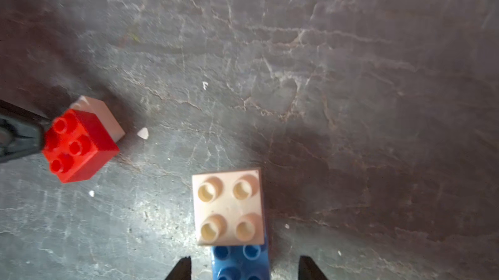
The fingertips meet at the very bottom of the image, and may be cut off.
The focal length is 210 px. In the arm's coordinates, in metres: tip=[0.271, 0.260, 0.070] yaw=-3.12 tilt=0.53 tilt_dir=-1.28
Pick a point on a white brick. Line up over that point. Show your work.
White brick: pixel (228, 207)
Where the gripper would land: (247, 258)
Gap right in the image ≈ -0.006 m
Gap up in the image ≈ 0.027 m
Image right, in the arm's axes = (cos(yaw), sin(yaw)) = (cos(-3.12), sin(-3.12)) = (-1.000, -0.022)
Image up, in the arm's axes = (-sin(yaw), cos(yaw)) = (0.022, -1.000)
Move = gap right × image right + gap up × image up = -0.006 × (-1.000, -0.022) + 0.027 × (0.022, -1.000) = (0.007, -0.027) m
Goal = tip + move = (0.271, 0.260) + (0.007, -0.027) = (0.278, 0.233) m
Distance to move = √(0.007² + (-0.027)²) = 0.028 m
Lined up already (within 0.02 m)? 0.028 ≥ 0.02, so no
